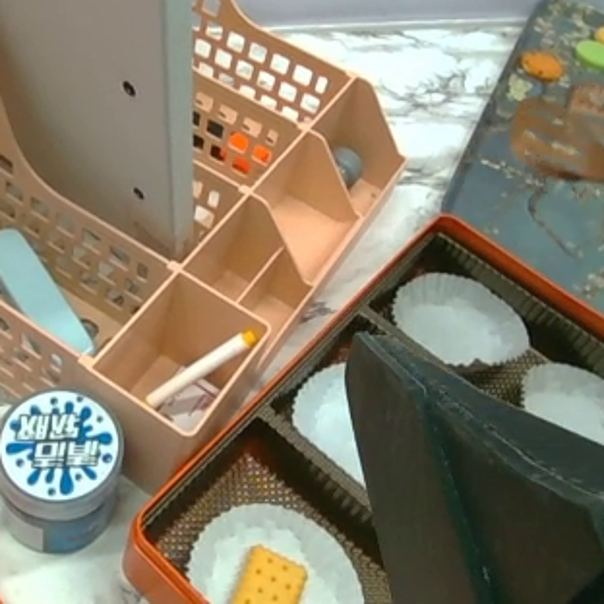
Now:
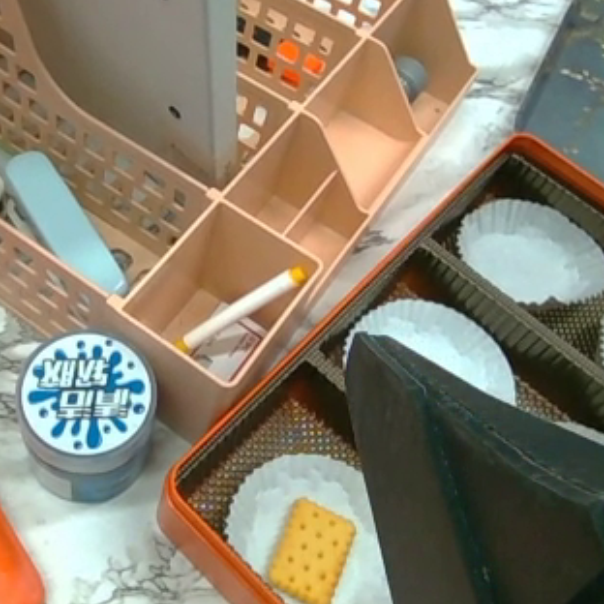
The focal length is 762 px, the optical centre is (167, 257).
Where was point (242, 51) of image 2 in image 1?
[198, 142]
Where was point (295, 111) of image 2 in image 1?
[244, 194]
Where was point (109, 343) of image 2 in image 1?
[80, 399]
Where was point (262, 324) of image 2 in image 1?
[217, 384]
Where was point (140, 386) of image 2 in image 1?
[108, 438]
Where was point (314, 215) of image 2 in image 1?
[263, 287]
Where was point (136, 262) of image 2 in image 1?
[102, 331]
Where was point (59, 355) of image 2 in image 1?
[34, 410]
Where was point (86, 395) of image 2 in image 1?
[58, 447]
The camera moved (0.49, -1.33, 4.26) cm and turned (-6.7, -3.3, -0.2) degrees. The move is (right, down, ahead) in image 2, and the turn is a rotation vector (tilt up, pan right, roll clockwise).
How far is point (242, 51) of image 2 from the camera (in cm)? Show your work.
Match in image 1: (198, 142)
Lens distortion: small
Without the rotation = (198, 142) rotated by (6.7, 3.3, 0.2) degrees = (244, 48)
Shift in y = 48 - 51 = -3 px, too small to triangulate
Depth by eye ≈ 54.5 cm
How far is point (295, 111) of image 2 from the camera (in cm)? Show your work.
Match in image 1: (244, 194)
Lens distortion: small
Without the rotation = (244, 194) rotated by (6.7, 3.3, 0.2) degrees = (291, 102)
Shift in y = 102 - 111 = -9 px, too small to triangulate
Depth by eye ≈ 41.9 cm
